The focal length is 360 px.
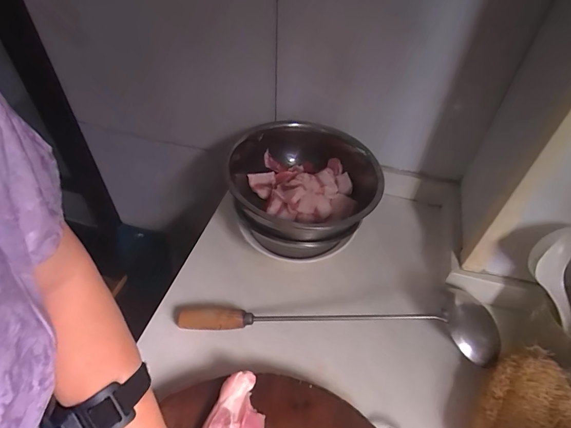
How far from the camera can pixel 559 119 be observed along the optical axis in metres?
0.353

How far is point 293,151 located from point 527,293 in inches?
15.91

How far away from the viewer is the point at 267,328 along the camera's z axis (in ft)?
1.549

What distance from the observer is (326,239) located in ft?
1.605

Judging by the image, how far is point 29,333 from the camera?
0.647ft

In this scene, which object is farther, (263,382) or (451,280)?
(451,280)

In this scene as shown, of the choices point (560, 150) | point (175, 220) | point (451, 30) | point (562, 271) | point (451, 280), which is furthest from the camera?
point (175, 220)

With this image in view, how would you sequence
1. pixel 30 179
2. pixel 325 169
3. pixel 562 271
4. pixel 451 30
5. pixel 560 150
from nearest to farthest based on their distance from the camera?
pixel 30 179 → pixel 560 150 → pixel 562 271 → pixel 325 169 → pixel 451 30

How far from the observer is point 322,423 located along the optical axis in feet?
1.254

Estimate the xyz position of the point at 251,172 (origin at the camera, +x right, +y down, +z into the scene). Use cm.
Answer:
(-5.4, -6.8, 58.1)

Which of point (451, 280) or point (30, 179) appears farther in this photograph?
point (451, 280)

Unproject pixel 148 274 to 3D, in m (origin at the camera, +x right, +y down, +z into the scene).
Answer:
(-0.336, 0.149, 0.881)

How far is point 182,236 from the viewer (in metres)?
1.064

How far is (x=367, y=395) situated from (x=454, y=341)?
13.0cm

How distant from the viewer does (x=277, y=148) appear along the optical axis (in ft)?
1.963

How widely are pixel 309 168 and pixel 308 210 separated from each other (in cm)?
11.3

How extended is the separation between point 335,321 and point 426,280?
6.61 inches

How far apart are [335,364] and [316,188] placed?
245mm

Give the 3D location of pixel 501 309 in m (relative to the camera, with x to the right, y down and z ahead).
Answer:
(0.321, 0.142, 0.533)

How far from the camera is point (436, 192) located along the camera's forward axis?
662 millimetres

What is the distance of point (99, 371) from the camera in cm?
29.8

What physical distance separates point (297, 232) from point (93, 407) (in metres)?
0.279
